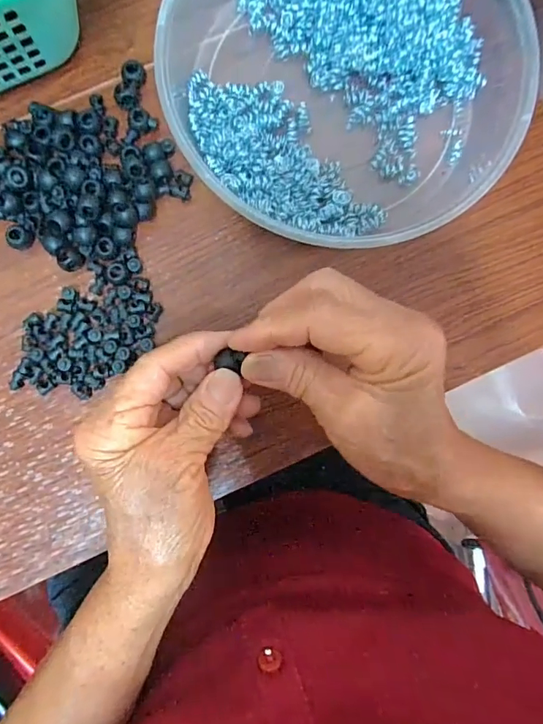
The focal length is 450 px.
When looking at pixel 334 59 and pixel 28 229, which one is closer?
pixel 28 229

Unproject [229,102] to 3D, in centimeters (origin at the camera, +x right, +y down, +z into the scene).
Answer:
(-2.9, -17.3, 29.9)

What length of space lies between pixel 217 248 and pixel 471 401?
2.939ft

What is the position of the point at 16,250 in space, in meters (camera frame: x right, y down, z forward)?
(-0.170, -0.075, 0.285)

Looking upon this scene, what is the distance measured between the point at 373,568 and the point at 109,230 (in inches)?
11.18

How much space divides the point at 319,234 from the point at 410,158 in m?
0.087

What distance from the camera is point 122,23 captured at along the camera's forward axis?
304 mm

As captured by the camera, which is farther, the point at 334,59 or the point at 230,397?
the point at 334,59

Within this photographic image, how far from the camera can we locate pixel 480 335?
320 millimetres

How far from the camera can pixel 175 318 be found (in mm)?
293

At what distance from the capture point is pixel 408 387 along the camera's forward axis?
18.2 centimetres

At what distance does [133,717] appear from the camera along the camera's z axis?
0.244 meters

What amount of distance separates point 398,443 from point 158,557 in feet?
0.373

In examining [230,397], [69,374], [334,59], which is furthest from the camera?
[334,59]

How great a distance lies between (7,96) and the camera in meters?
0.286

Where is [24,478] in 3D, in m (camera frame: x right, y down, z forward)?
(-0.161, 0.076, 0.278)

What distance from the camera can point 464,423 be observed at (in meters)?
1.070

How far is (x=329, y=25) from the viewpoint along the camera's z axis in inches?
12.02

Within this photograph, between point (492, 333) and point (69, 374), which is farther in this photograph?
point (492, 333)

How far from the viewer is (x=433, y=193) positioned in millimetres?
319

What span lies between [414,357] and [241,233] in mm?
175

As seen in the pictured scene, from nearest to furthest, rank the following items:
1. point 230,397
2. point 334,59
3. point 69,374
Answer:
point 230,397, point 69,374, point 334,59

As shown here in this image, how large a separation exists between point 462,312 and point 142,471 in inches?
9.54
